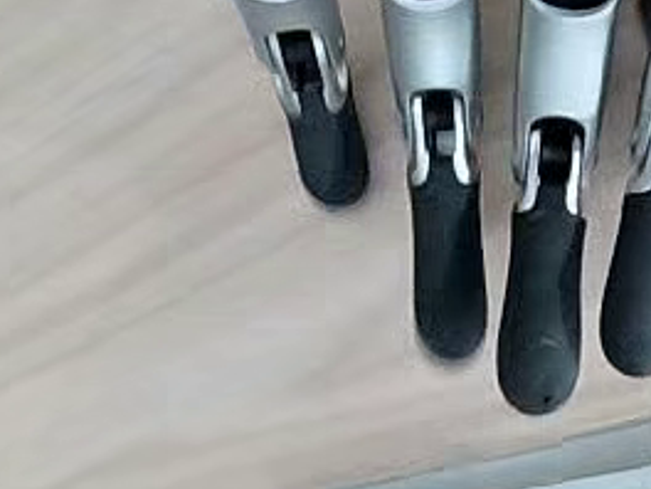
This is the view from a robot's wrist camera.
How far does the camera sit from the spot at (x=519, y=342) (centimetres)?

14 cm.

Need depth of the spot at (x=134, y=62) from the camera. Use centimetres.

Maybe 20 cm.

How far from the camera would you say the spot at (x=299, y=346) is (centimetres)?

Roughly 22 cm from the viewpoint.

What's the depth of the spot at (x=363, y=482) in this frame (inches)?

Looks like 10 in.

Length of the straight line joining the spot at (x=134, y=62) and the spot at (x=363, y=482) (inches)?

About 5 in, straight-line.

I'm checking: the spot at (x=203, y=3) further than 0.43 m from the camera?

No

